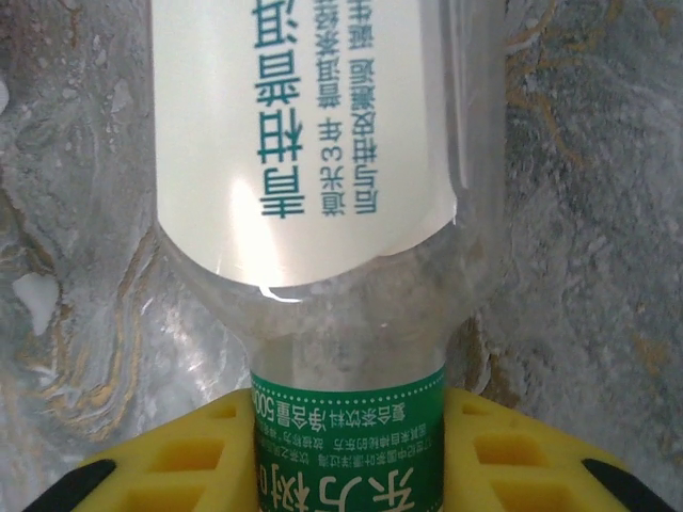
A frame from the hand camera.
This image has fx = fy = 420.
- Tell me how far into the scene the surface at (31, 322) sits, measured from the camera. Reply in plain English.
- Looking through the camera, the surface at (31, 322) is about 14.6 centimetres away.
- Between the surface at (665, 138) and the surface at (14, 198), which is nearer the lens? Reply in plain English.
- The surface at (14, 198) and the surface at (665, 138) differ in depth, and the closer of them is the surface at (665, 138).
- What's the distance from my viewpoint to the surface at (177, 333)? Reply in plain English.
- The camera is separated from the surface at (177, 333) by 13.3 centimetres.
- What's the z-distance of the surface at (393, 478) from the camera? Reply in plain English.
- The surface at (393, 478) lies at roughly 6.9 centimetres from the camera.
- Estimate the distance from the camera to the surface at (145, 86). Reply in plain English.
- Judging by eye, the surface at (145, 86) is 13.5 centimetres from the camera.
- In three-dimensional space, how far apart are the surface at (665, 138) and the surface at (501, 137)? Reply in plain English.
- As the crow flies, the surface at (665, 138) to the surface at (501, 137) is 3.9 centimetres.
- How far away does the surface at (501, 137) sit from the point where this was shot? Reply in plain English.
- Seen from the camera, the surface at (501, 137) lies at a depth of 10.9 centimetres.
